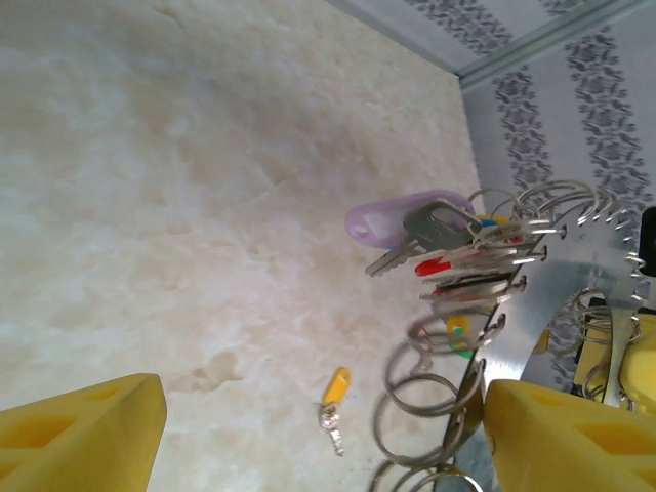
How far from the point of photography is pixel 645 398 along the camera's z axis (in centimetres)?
16.4

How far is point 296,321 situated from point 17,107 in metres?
0.271

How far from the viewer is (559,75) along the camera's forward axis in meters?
0.734

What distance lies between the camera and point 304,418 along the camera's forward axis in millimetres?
375

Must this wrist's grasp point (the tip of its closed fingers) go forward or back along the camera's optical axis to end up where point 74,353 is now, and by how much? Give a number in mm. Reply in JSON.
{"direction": "forward", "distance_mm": 163}

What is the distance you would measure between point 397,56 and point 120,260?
0.533 m

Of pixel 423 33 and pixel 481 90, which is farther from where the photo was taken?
pixel 481 90

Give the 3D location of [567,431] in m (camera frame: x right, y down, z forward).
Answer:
(0.041, 0.031, 0.067)

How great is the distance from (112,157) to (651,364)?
0.339 metres

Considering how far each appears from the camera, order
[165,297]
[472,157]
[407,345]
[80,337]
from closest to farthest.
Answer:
[80,337] < [165,297] < [407,345] < [472,157]

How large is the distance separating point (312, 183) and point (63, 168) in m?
0.237

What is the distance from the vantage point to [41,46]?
0.276 metres

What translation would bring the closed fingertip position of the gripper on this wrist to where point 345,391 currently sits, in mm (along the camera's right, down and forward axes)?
(25, 111, 320)

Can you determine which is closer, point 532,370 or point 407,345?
point 407,345

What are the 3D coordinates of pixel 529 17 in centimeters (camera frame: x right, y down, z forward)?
(36.4, -40.5, 69.7)

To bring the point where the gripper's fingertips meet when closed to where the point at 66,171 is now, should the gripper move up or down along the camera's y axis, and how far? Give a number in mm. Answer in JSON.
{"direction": "up", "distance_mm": 87}

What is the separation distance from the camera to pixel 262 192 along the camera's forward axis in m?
0.390

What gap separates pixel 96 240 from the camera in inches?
10.97

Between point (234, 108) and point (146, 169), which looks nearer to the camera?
point (146, 169)

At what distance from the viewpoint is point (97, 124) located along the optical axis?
0.293 meters

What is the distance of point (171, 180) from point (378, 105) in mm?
346

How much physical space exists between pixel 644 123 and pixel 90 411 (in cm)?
84.3

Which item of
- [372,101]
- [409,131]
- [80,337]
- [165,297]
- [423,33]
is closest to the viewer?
[80,337]

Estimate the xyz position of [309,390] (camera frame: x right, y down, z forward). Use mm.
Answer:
(-12, 134, 384)

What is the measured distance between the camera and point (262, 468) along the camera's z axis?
335 mm

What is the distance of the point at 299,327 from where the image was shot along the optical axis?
0.391 m

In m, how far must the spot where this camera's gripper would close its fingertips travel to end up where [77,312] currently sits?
0.233
